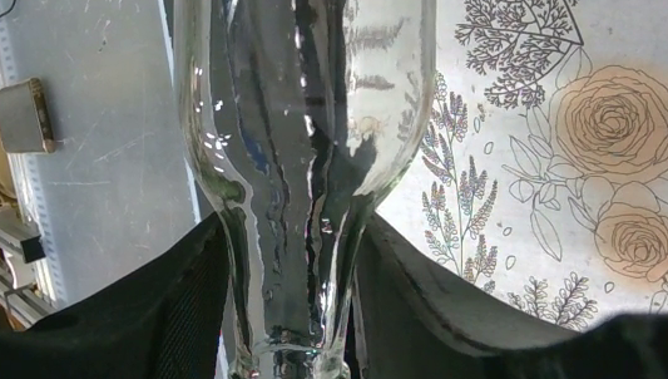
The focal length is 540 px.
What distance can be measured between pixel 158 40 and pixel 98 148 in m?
0.162

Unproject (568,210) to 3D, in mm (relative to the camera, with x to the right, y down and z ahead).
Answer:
(86, 7, 206)

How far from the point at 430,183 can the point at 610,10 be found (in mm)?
99

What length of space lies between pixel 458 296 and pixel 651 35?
13.1 centimetres

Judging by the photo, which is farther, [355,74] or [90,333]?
[355,74]

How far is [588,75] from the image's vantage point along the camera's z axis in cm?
18.8

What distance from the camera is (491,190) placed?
0.737ft

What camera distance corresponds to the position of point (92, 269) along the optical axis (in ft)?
1.861

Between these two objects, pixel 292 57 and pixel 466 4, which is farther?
pixel 466 4

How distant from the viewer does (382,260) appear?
4.31 inches

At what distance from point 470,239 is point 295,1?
16.0cm

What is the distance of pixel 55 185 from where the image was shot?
582 mm

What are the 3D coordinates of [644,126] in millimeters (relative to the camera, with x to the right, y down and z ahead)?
(100, -21, 181)

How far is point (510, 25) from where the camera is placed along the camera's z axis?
7.89 inches

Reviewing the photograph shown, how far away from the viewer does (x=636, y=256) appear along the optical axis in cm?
19.5

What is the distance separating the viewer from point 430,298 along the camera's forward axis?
90mm

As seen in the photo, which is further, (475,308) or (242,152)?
(242,152)

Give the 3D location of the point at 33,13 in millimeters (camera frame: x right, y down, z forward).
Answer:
(-297, -173, 503)

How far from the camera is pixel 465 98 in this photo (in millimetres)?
221

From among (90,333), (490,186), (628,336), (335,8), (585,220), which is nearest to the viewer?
(628,336)

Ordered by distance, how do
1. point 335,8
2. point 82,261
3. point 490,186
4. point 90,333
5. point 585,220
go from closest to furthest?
point 90,333 < point 335,8 < point 585,220 < point 490,186 < point 82,261

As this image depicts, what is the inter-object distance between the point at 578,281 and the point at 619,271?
1.6 centimetres

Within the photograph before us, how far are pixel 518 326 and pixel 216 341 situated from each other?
7.4 cm
